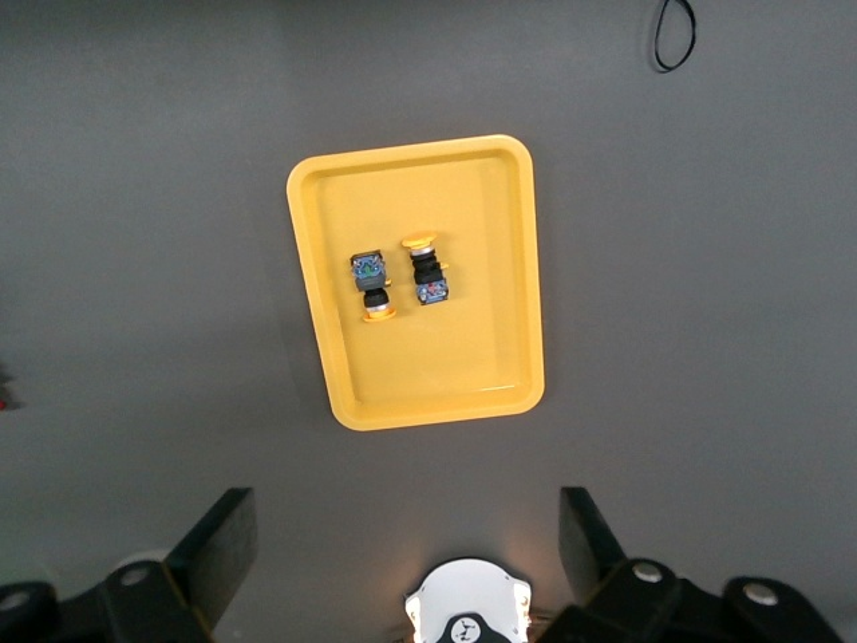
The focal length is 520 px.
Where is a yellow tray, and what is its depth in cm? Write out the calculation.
Pixel: (459, 358)
Endpoints: (405, 147), (437, 421)
Size in the image = sqrt((437 - 405)**2 + (421 - 147)**2) = 276 px
Real size ~ 33.2 cm
Distance from the camera = focal length * real size / size in the image = 520 * 33.2 / 276 = 62.6 cm
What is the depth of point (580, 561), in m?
0.13
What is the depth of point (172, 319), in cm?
63.7
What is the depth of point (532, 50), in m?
0.54
